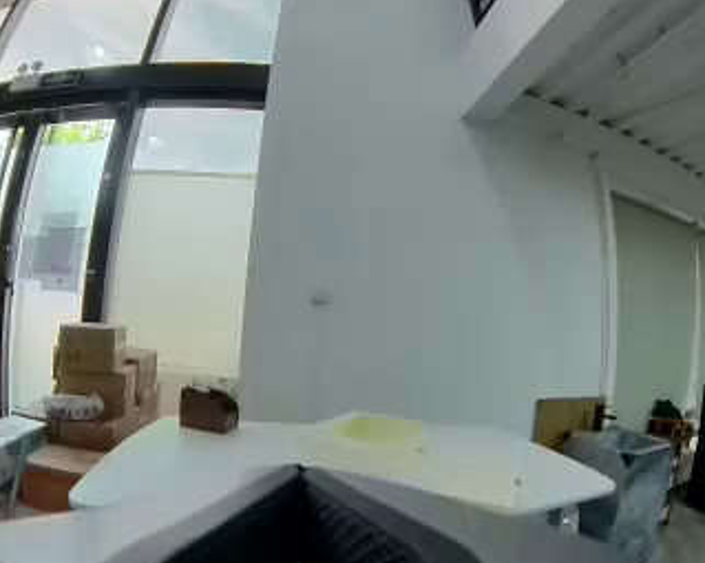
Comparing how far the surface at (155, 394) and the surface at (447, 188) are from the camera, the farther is the surface at (447, 188).
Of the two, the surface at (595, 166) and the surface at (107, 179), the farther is the surface at (595, 166).
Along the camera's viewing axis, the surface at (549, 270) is 1.98 metres out.
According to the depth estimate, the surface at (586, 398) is 1.91 metres from the camera.
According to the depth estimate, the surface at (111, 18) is 1.86 metres from the camera.
